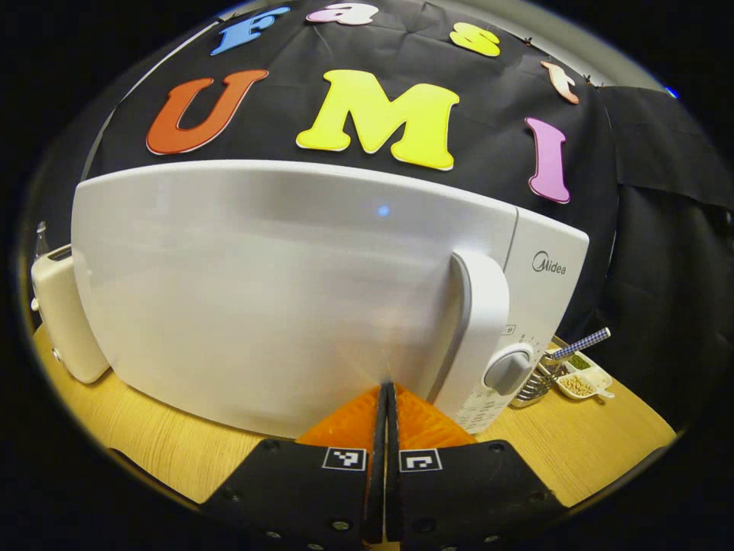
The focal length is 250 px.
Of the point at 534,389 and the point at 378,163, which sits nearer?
the point at 534,389

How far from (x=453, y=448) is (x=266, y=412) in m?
0.134

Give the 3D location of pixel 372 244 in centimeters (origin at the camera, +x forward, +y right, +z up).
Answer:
(9.9, 0.2, 1.4)

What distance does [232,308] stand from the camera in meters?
0.107

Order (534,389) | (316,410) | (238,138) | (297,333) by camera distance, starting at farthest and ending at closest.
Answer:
(238,138), (534,389), (316,410), (297,333)

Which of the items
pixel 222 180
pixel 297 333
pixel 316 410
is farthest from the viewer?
pixel 316 410

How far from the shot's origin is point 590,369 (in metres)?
0.273

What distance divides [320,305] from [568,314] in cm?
86.2

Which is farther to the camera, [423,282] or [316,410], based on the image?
[316,410]

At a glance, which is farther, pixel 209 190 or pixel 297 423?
pixel 297 423

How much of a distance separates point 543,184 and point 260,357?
67.9 centimetres

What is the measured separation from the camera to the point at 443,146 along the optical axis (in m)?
0.449

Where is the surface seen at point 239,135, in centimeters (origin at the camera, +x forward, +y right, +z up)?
(39.1, -28.5, 33.9)

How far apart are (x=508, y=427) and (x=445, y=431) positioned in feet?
0.682

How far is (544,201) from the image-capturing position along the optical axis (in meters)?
0.484

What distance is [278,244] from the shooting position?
0.098 metres

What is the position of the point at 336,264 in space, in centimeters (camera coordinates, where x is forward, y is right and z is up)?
(10.1, -1.3, 0.5)

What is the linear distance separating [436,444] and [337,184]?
120mm

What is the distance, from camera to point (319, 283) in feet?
0.341

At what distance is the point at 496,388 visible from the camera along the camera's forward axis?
12.5 cm

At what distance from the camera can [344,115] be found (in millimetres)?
415

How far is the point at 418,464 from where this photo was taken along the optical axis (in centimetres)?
5.0

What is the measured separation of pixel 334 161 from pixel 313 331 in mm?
438
